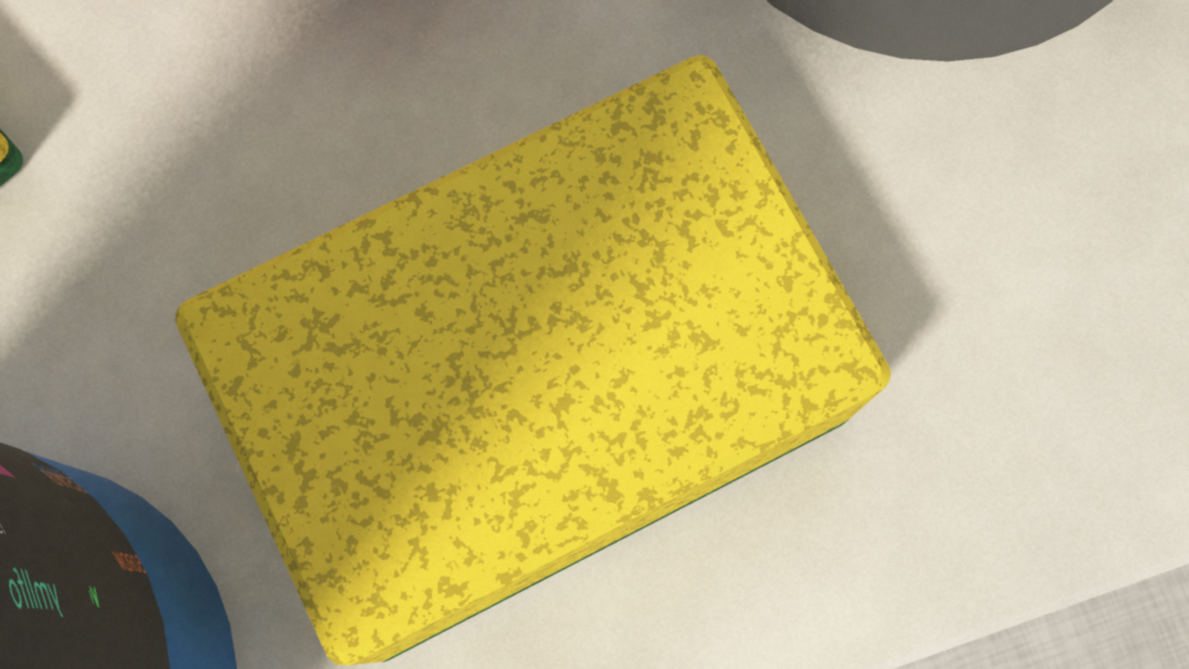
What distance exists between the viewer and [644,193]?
0.228 meters

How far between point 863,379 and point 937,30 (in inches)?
3.26

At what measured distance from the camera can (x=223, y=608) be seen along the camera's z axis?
25.2 centimetres

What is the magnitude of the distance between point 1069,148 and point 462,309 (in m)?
0.133

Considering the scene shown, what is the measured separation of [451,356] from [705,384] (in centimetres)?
4.2

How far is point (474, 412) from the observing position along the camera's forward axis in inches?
8.66

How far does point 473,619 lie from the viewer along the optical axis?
9.94 inches

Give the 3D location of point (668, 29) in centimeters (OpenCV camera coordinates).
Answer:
(1.5, -6.3, 27.9)

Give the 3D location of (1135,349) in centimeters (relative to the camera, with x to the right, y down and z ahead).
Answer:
(10.6, 0.3, 26.3)

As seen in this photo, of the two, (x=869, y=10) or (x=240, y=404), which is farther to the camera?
(x=869, y=10)

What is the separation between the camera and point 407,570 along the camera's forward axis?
214 mm

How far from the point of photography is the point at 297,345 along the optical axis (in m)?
0.223

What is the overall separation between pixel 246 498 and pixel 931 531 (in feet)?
0.429

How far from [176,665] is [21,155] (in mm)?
116

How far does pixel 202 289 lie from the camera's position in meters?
0.267

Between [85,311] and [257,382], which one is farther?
[85,311]

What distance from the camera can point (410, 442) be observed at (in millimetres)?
219

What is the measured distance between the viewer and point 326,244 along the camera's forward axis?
22.6 cm

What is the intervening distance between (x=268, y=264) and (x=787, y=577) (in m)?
0.111

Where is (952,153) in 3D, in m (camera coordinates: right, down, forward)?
(0.073, -0.037, 0.273)
